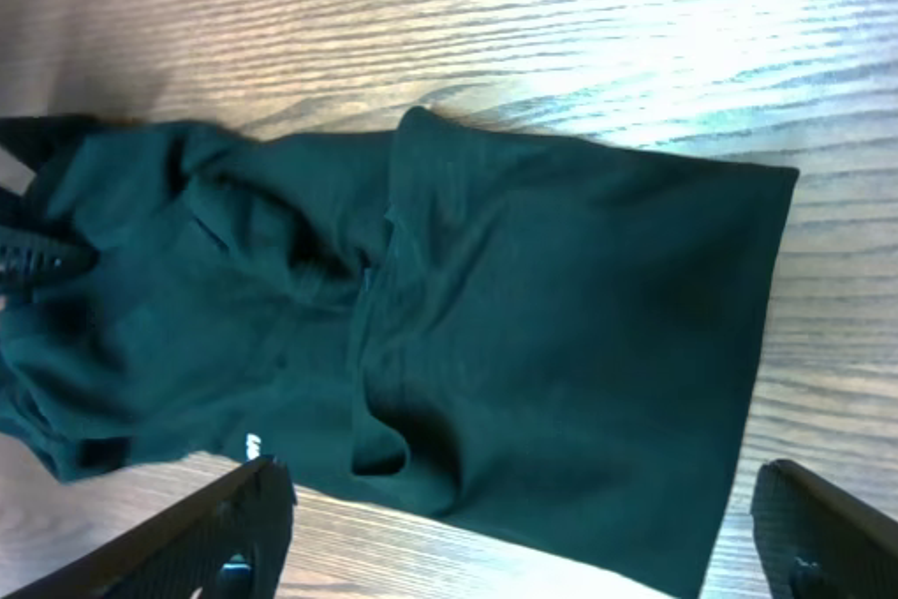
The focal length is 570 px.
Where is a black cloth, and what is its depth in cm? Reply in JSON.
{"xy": [493, 300], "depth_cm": 24.9}
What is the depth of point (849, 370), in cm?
23.2
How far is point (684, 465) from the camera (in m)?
0.258
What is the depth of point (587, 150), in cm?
23.5
